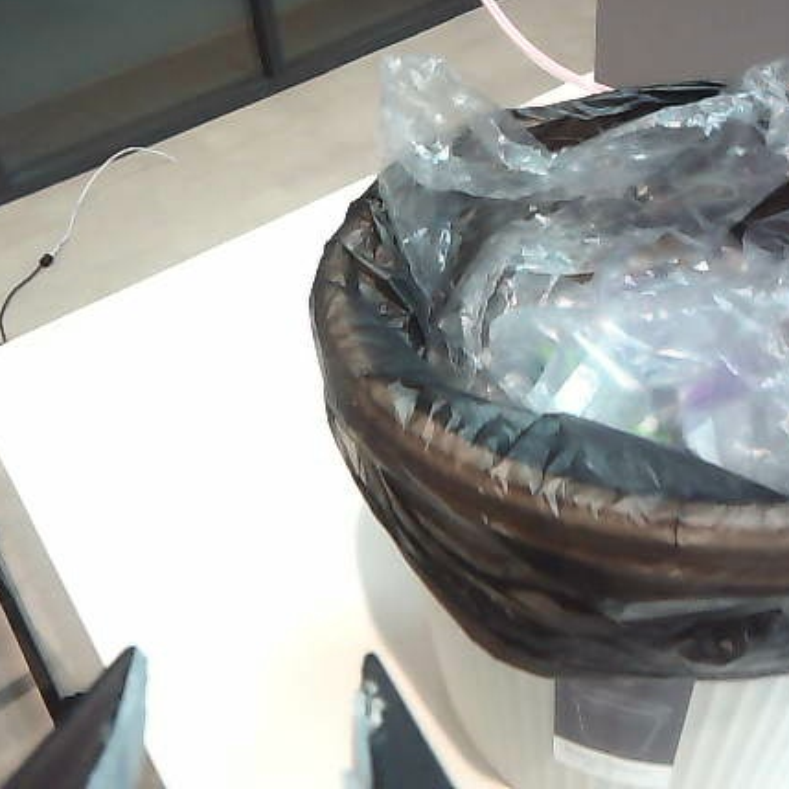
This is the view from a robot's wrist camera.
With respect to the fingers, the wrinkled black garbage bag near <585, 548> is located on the right.
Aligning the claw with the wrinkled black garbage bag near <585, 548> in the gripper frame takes 72 mm right and 70 mm down.
